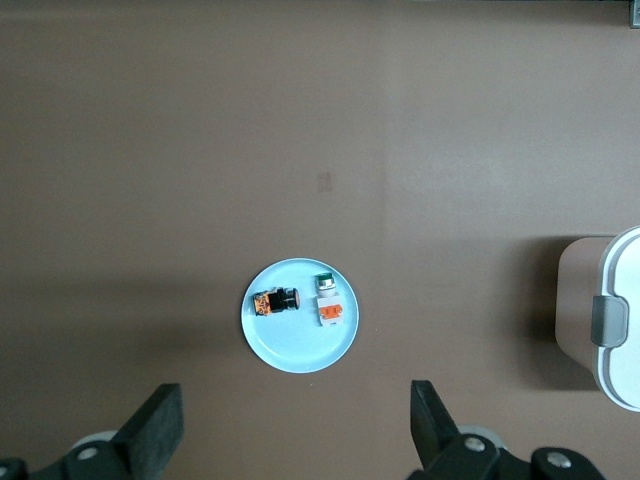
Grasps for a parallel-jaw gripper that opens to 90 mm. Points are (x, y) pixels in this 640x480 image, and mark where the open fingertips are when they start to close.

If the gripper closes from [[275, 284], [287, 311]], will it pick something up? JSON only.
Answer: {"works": true}

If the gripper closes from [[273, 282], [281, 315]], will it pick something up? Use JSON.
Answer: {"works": true}

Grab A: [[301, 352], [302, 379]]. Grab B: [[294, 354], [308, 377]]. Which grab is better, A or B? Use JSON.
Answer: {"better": "A", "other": "slips"}

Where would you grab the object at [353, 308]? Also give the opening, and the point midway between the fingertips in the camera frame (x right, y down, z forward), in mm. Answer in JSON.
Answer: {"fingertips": [[312, 317], [362, 326]], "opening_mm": 81, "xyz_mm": [23, 124, 619]}

